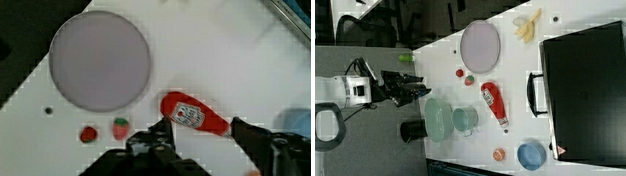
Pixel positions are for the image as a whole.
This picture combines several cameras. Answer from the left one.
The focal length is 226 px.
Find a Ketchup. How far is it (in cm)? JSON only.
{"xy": [194, 117], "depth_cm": 55.8}
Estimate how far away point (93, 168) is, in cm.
9.4
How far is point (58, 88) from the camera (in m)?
0.562
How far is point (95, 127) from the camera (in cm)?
58.0
